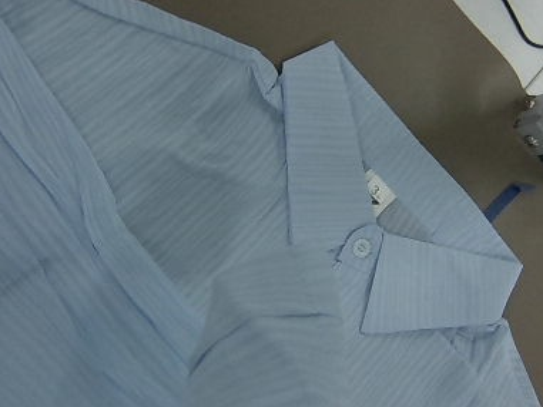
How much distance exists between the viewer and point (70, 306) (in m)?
0.239

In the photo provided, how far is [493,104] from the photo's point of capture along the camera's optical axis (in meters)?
0.358

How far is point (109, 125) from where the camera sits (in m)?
0.259

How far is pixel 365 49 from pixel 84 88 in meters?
0.135

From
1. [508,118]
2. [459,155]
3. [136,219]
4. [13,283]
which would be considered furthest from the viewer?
[508,118]

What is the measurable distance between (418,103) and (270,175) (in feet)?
0.306

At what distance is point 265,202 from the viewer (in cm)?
28.4

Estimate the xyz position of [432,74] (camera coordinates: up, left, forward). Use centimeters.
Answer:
(6.6, -8.2, 33.6)

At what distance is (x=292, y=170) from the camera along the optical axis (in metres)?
0.292

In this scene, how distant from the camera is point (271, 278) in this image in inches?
7.24

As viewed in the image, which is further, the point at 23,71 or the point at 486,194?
the point at 486,194

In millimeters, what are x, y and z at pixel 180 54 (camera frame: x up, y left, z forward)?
(62, 38, 276)

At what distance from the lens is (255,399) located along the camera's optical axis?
0.162m

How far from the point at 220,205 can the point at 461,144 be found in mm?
140

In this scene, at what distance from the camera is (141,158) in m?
0.263

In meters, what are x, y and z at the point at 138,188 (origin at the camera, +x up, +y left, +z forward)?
(0.006, 0.052, 0.260)

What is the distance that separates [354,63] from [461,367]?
0.504ft

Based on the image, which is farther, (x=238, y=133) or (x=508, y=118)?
(x=508, y=118)

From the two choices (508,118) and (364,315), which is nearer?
(364,315)

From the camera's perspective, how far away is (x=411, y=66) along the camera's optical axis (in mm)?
329

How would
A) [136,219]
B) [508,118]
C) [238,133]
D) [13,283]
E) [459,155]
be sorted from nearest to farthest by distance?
[13,283], [136,219], [238,133], [459,155], [508,118]

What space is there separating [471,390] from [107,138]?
20.5 centimetres

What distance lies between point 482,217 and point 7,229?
227 millimetres
